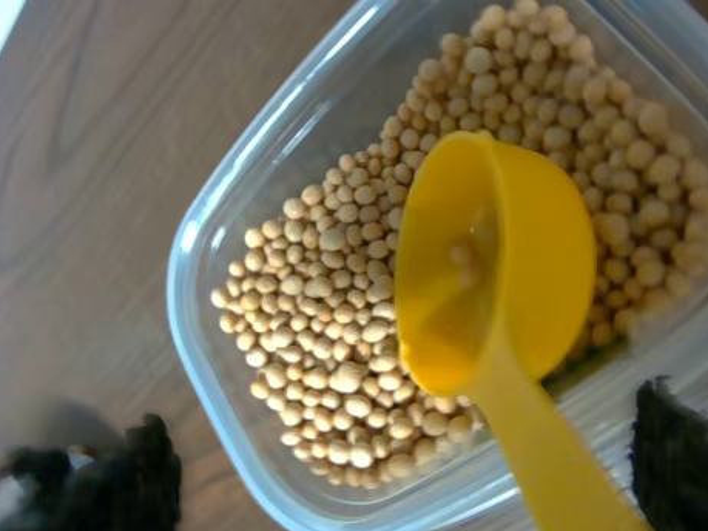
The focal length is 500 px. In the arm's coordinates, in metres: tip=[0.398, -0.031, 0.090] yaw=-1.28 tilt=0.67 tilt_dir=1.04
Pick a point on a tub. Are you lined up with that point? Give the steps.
Tub: at (209, 263)
Spot straight below the gripper: (471, 409)
Error right in the image: about -0.084 m
Error up in the image: about 0.042 m
Image right, in the arm's axes = (cos(yaw), sin(yaw)) = (cos(-1.28), sin(-1.28)) = (0.287, -0.958)
Image up, in the arm's axes = (-sin(yaw), cos(yaw)) = (0.958, 0.287)
Move = error right * image right + error up * image up = -0.084 * (0.287, -0.958) + 0.042 * (0.958, 0.287) = (0.016, 0.093) m
Target = tip + move = (0.398, -0.031) + (0.016, 0.093) = (0.414, 0.062) m
Length of the move = sqrt(0.016^2 + 0.093^2) = 0.094 m
Lined up (within 0.02 m)? 0.094 >= 0.02, so no
